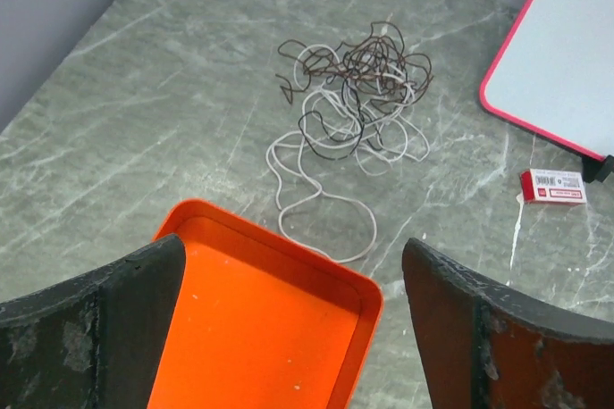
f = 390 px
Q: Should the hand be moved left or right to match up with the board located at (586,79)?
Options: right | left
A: right
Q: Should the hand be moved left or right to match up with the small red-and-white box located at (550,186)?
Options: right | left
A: right
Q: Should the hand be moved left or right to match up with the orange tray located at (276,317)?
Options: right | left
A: left
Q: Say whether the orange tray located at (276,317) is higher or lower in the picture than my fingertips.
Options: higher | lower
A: lower
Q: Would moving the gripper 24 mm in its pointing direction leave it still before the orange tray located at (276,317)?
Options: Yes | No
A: Yes
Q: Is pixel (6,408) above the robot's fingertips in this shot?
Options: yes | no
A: no
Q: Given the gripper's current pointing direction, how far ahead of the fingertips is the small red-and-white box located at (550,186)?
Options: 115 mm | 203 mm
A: 203 mm
